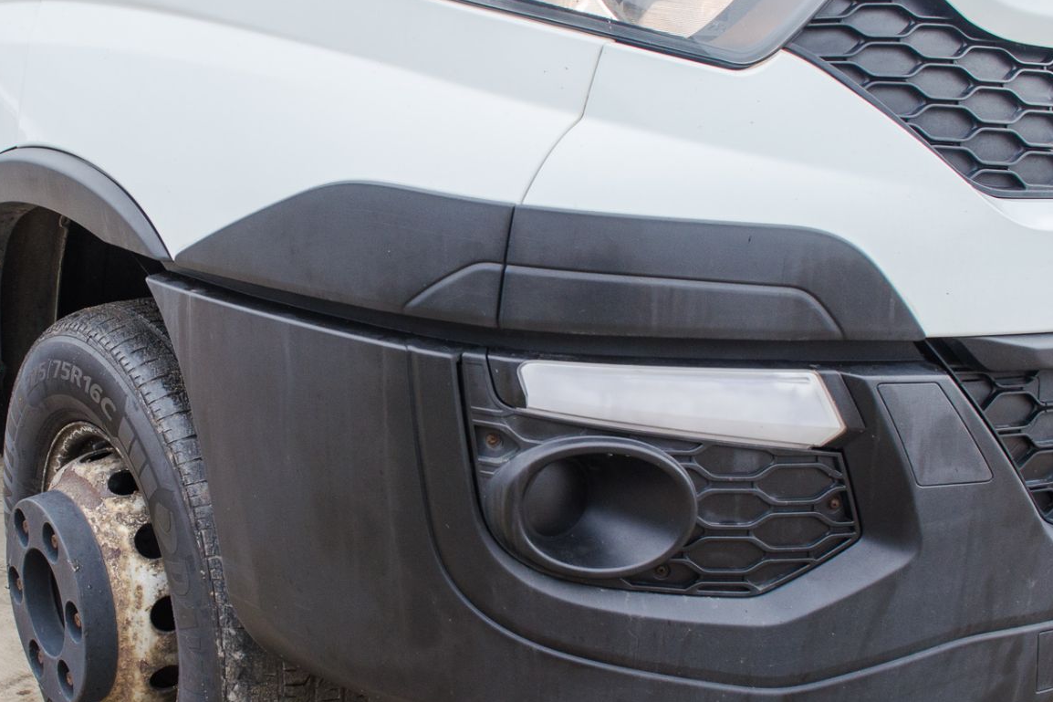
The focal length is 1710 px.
Depth estimate for the fog light housing, please.
=> It's roughly 5.5 ft from the lens.
In this picture, how far from the camera is the steel wheel rim at pixel 51,471?
=> 7.5 ft from the camera.
the depth at the tyre at pixel 151,604?
=> The depth is 6.9 ft.
